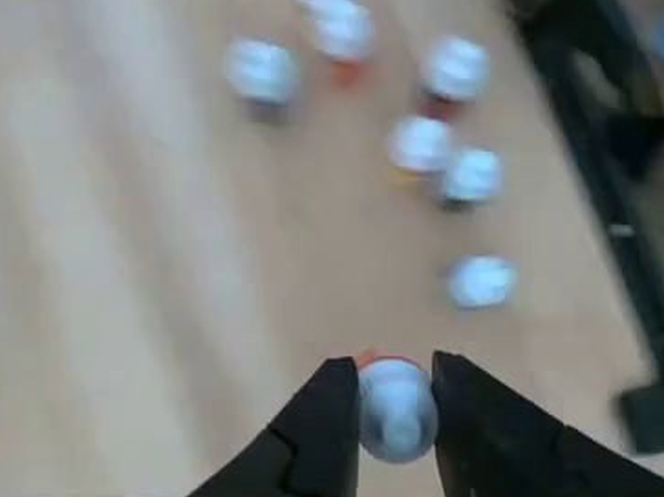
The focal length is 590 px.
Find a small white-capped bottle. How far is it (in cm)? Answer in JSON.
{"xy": [399, 413], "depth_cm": 9.4}
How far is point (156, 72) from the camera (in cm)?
24.7
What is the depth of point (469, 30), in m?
0.251
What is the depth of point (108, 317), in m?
0.238
